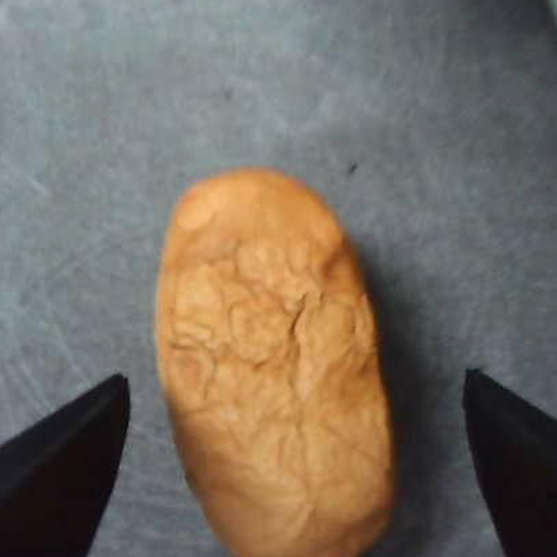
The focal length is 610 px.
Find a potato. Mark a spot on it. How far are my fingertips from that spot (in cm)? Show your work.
Where the fingertips would meet: pixel (300, 393), depth: about 12.3 cm
Potato: pixel (264, 323), depth: about 13.2 cm
Ahead = object depth - fingertip depth = 13.2 - 12.3 = 0.9 cm
Right of the fingertips: about -0.8 cm
Down from the fingertips: about -1.3 cm
Straight-line distance = sqrt(ahead^2 + right^2 + down^2) = sqrt(0.9^2 + (-0.8)^2 + (-1.3)^2) = 1.8 cm
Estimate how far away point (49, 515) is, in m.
0.091
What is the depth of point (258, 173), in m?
0.150
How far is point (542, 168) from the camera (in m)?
0.192
